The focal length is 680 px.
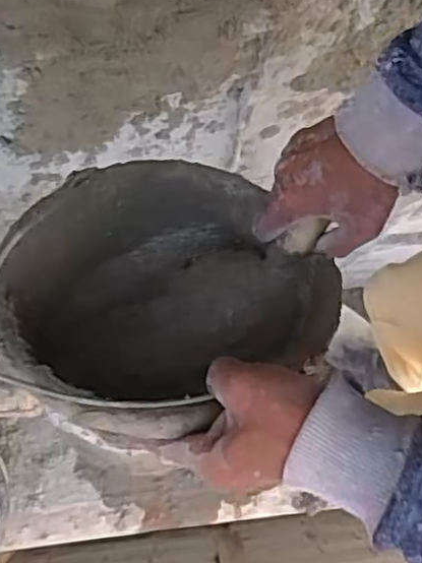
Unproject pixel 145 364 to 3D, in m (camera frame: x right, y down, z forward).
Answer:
(-0.050, 0.059, 0.537)

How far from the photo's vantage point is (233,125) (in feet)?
3.688

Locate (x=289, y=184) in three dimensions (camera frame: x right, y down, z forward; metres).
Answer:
(0.055, -0.071, 0.481)

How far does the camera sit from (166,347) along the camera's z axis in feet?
1.776

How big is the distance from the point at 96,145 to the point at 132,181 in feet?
2.027

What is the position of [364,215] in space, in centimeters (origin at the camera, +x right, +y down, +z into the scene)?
(10.6, -4.8, 47.5)

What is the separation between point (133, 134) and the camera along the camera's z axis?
1.116 metres

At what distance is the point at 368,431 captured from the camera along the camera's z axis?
0.370 metres

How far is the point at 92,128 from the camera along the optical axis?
1.052 m

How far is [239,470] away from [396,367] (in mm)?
607

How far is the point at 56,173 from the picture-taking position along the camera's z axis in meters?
1.227

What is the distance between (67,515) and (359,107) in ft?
3.211

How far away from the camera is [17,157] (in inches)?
44.53

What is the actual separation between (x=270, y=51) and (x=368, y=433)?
25.35 inches

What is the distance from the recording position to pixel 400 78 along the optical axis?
423mm

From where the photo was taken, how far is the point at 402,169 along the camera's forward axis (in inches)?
17.70
